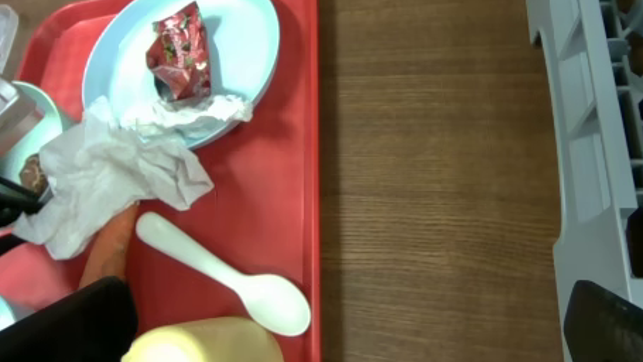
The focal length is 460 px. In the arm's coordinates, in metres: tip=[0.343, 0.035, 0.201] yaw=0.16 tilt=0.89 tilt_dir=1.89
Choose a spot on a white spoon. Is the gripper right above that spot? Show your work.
White spoon: at (276, 304)
Going straight down, the gripper lands at: (412, 337)
Offset right in the picture: about -0.085 m
Offset up in the picture: about 0.018 m
Picture right, in the arm's axes = (cos(yaw), sin(yaw)) = (cos(0.16), sin(0.16)) = (0.987, 0.159)
Picture up, in the arm's axes = (-sin(yaw), cos(yaw)) = (-0.159, 0.987)
Move = offset right * picture right + offset up * picture up = -0.085 * (0.987, 0.159) + 0.018 * (-0.159, 0.987) = (-0.087, 0.004) m
Goal = tip + move = (0.343, 0.035) + (-0.087, 0.004) = (0.256, 0.039) m
Length of the move = sqrt((-0.087)^2 + 0.004^2) = 0.087 m
Lined up (within 0.02 m)? 0.087 >= 0.02, so no
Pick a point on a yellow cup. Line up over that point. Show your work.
Yellow cup: at (216, 352)
Going straight down, the gripper lands at: (412, 337)
Offset right in the picture: about -0.095 m
Offset up in the picture: about -0.011 m
Picture right, in the arm's axes = (cos(yaw), sin(yaw)) = (cos(0.16), sin(0.16)) = (0.987, 0.159)
Picture up, in the arm's axes = (-sin(yaw), cos(yaw)) = (-0.159, 0.987)
Move = offset right * picture right + offset up * picture up = -0.095 * (0.987, 0.159) + (-0.011) * (-0.159, 0.987) = (-0.092, -0.026) m
Goal = tip + move = (0.343, 0.035) + (-0.092, -0.026) = (0.251, 0.009) m
Length of the move = sqrt((-0.092)^2 + (-0.026)^2) = 0.096 m
Already lined up (within 0.02 m)? 0.096 >= 0.02, so no
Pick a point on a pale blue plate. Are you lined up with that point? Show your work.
Pale blue plate: at (232, 0)
Going straight down, the gripper lands at: (412, 337)
Offset right in the picture: about -0.148 m
Offset up in the picture: about 0.278 m
Picture right, in the arm's axes = (cos(yaw), sin(yaw)) = (cos(0.16), sin(0.16)) = (0.987, 0.159)
Picture up, in the arm's axes = (-sin(yaw), cos(yaw)) = (-0.159, 0.987)
Move = offset right * picture right + offset up * picture up = -0.148 * (0.987, 0.159) + 0.278 * (-0.159, 0.987) = (-0.190, 0.251) m
Goal = tip + move = (0.343, 0.035) + (-0.190, 0.251) = (0.153, 0.286) m
Length of the move = sqrt((-0.190)^2 + 0.251^2) = 0.315 m
Lined up (within 0.02 m)? 0.315 >= 0.02, so no
